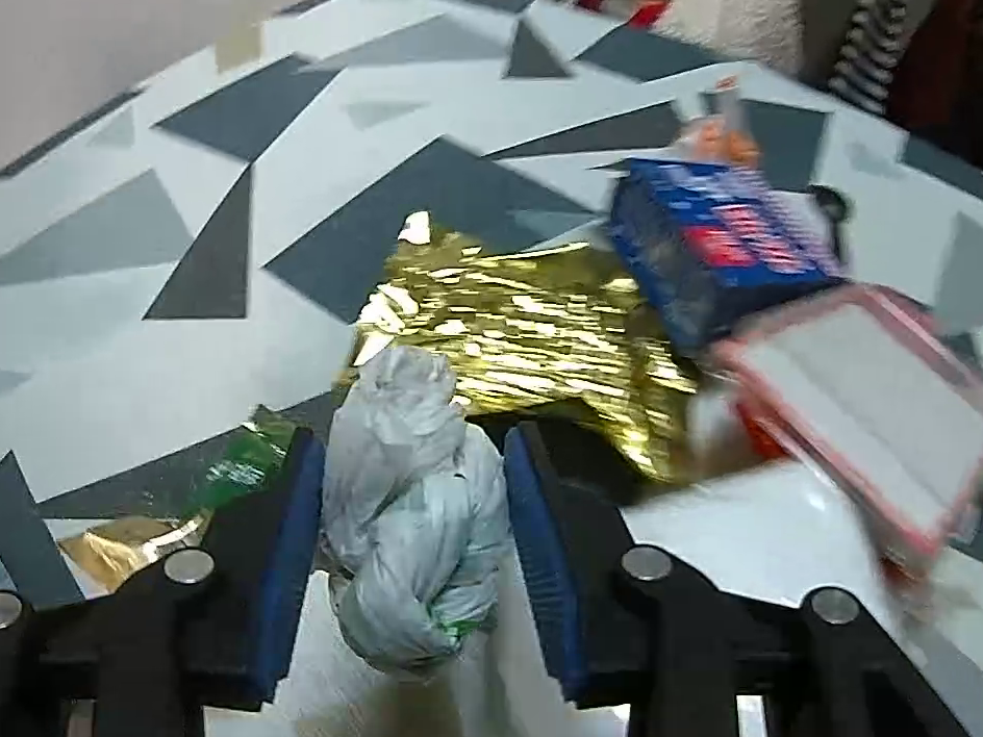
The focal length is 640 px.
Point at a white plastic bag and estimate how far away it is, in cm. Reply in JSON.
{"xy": [411, 487], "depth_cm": 11.2}
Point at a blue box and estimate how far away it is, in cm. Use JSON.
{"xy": [712, 248], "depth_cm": 22.6}
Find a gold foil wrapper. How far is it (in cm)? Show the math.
Position in the image: (556, 328)
Edges: (382, 284), (694, 386)
Size in pixels = √((694 − 382)² + (386 − 284)²) = 328 px
True size ≈ 12.9 cm
Depth = focal length × true size ÷ size in pixels = 640 × 12.9 ÷ 328 = 25.2 cm
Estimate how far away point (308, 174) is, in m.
0.372
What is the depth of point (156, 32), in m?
1.073
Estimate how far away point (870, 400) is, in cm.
18.5
